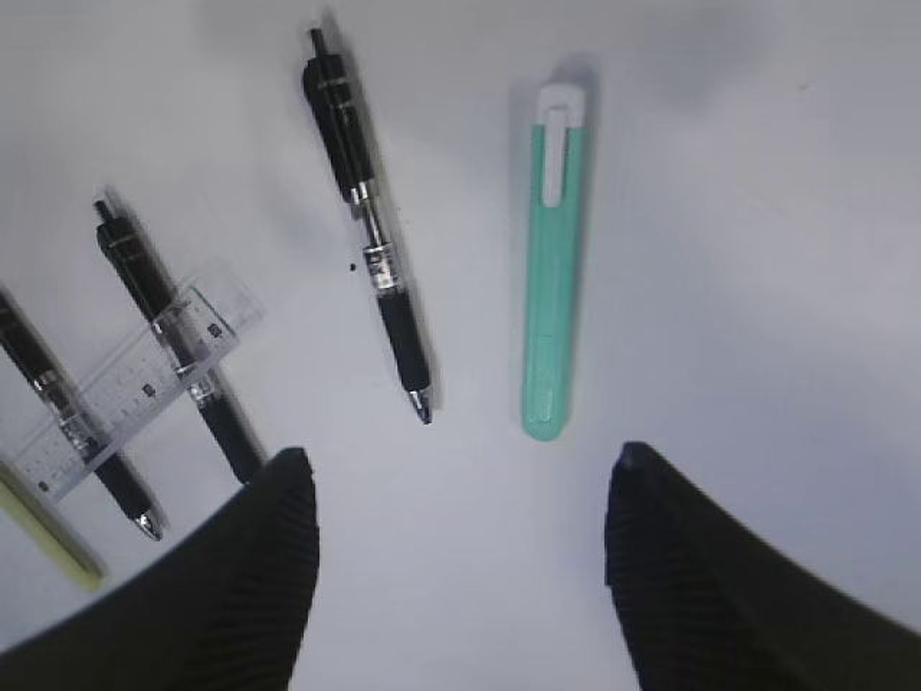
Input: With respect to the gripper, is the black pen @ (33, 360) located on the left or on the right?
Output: Easy: left.
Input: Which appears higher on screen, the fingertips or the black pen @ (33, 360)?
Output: In the picture, the black pen @ (33, 360) appears higher than the fingertips.
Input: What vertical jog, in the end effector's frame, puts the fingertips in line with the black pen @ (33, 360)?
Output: Move 0.080 metres down.
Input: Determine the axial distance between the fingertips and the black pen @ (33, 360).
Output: Something like 0.195 metres.
